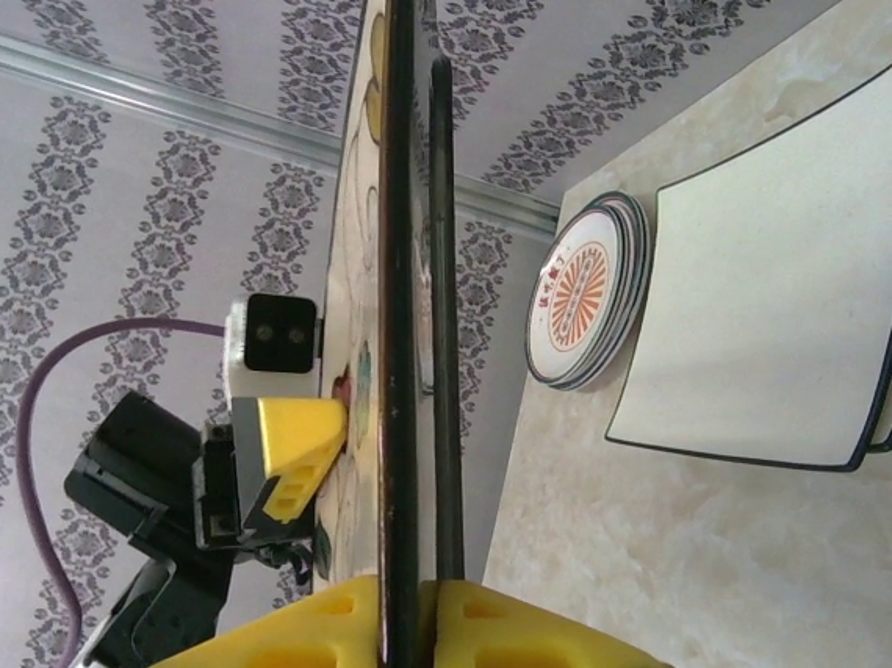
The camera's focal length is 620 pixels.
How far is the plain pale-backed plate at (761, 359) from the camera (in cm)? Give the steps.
True span ≈ 23.2 cm
Edges: (740, 461), (787, 131)
Apparent span = sqrt((787 - 740)^2 + (461 - 131)^2) = 333 px
Depth = focal length * true span / apparent span = 620 * 23.2 / 333 = 43.2 cm
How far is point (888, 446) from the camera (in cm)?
30.3
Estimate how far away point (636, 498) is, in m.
0.49
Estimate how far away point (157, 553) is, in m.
0.35
